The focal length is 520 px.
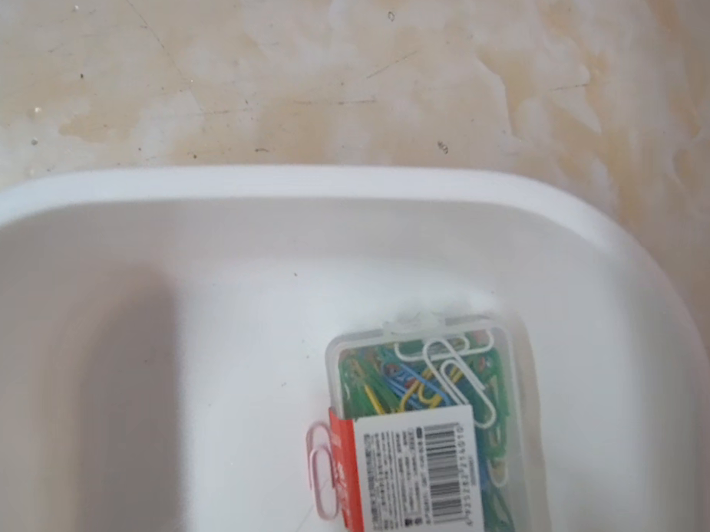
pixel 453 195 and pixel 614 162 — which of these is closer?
pixel 453 195

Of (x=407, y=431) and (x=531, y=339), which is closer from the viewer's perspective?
(x=407, y=431)

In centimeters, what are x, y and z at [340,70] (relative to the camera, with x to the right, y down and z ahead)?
(-0.5, -5.7, 16.9)

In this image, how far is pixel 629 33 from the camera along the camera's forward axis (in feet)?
0.598

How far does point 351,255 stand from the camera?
0.158 m

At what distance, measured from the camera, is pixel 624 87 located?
0.181m

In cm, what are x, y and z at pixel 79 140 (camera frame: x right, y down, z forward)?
(-8.5, -3.6, 15.8)

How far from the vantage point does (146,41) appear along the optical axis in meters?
0.163

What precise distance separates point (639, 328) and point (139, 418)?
135 millimetres

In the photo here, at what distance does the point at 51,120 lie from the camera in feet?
0.516

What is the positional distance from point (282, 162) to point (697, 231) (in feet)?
0.457

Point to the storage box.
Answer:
(32, 349)

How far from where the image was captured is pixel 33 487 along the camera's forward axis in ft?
0.431

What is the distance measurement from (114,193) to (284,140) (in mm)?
74

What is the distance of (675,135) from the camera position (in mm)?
182

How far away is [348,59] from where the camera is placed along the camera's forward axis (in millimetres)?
170

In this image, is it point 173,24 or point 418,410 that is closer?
point 418,410

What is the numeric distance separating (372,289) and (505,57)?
3.26 inches
